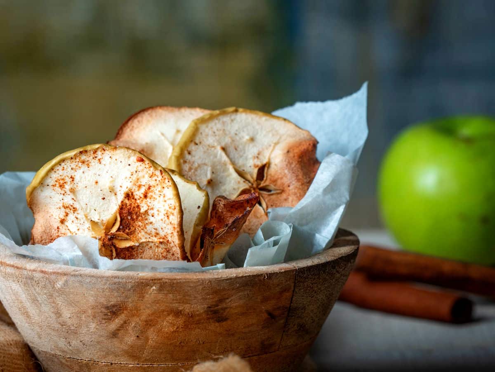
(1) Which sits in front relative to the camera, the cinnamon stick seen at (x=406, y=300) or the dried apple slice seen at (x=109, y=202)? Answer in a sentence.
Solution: Looking at the cinnamon stick seen at (x=406, y=300) and the dried apple slice seen at (x=109, y=202), what sits nearer the lens is the dried apple slice.
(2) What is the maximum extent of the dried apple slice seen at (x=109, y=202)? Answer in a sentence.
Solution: The estimated length of the dried apple slice seen at (x=109, y=202) is 6 cm.
